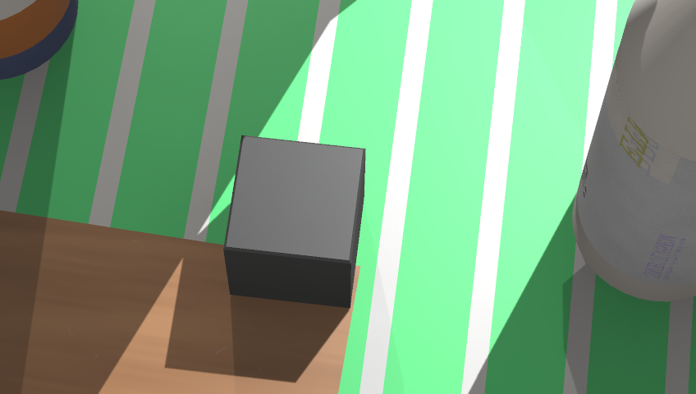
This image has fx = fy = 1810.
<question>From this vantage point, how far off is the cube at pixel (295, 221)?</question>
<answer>Approximately 22.9 inches.</answer>
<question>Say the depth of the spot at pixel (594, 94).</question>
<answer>Approximately 25.5 inches.</answer>
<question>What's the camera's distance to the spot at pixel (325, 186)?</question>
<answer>Approximately 23.1 inches.</answer>
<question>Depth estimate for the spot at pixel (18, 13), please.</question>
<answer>Approximately 24.2 inches.</answer>
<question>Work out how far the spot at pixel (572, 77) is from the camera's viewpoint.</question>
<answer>Approximately 25.6 inches.</answer>
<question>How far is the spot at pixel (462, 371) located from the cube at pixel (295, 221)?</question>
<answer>Approximately 3.1 inches.</answer>
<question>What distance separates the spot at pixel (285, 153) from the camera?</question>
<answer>Approximately 23.3 inches.</answer>
